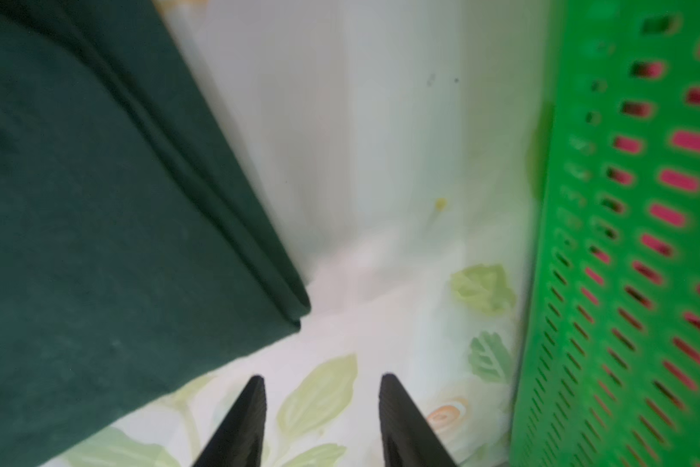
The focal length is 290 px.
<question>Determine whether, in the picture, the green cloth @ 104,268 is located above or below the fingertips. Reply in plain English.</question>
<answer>In the picture, the green cloth @ 104,268 is above the fingertips.</answer>
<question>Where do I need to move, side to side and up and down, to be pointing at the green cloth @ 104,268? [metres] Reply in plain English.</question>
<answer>Roughly 0.064m left and 0.038m up.</answer>
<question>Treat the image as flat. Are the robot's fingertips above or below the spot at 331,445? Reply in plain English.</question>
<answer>The robot's fingertips appear above the spot at 331,445 in the image.</answer>
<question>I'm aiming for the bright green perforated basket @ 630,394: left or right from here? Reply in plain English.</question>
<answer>Right!</answer>
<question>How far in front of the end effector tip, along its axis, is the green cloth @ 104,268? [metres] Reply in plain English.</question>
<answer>Roughly 0.007m ahead of the tips.</answer>
